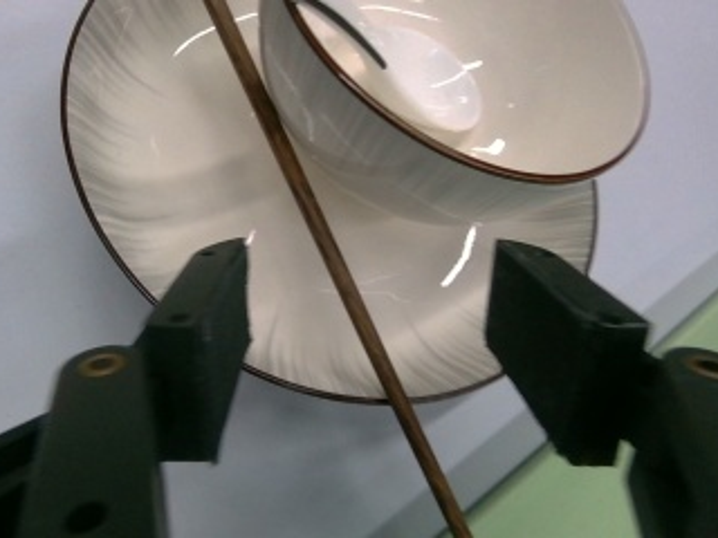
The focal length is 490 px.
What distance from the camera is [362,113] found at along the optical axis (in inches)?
4.28

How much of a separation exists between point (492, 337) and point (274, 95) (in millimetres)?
89

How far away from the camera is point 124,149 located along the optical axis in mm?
146

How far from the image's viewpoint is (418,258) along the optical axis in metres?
0.180

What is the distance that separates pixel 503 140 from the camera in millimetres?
176

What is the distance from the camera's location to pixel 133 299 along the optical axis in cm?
14.6

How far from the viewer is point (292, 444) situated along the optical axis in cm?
15.0

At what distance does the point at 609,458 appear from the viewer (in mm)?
82

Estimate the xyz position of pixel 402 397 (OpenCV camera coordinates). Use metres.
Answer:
(0.012, 0.035, 0.135)

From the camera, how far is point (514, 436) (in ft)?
0.583

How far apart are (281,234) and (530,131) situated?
9.2cm

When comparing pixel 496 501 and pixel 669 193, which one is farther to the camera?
pixel 669 193

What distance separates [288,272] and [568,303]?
9.8cm

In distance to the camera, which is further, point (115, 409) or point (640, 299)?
point (640, 299)

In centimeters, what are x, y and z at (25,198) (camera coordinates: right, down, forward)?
(-10.5, -2.2, 14.5)

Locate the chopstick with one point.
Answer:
(328, 240)

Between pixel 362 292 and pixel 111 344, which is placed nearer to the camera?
pixel 111 344
